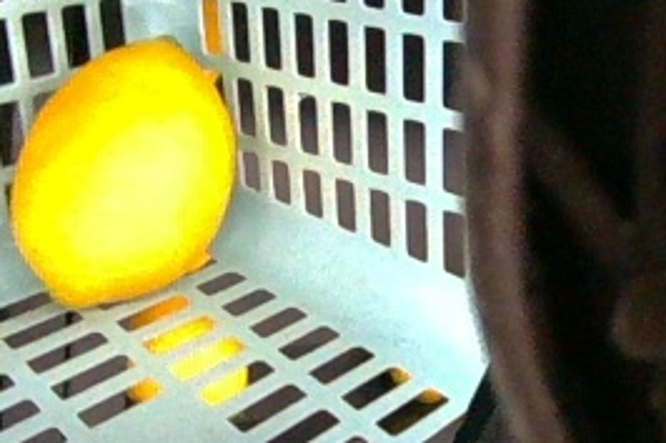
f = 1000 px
I'm curious how wide the lemon @ (x=123, y=173) is.
6.9 centimetres.
